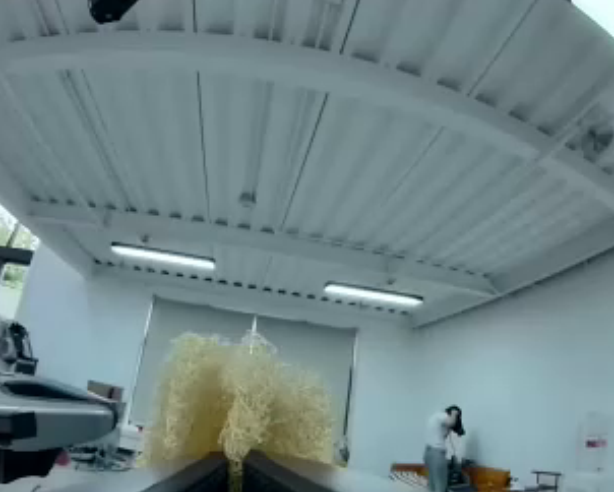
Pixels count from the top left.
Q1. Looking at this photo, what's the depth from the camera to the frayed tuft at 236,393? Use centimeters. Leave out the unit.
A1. 10.1

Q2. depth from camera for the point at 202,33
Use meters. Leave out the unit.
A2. 1.327

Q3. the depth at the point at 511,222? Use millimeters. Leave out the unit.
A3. 2523

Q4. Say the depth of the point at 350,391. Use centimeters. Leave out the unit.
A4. 434.1

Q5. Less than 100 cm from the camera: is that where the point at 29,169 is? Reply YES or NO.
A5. NO

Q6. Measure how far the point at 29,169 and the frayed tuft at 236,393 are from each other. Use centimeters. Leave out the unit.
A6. 331.5

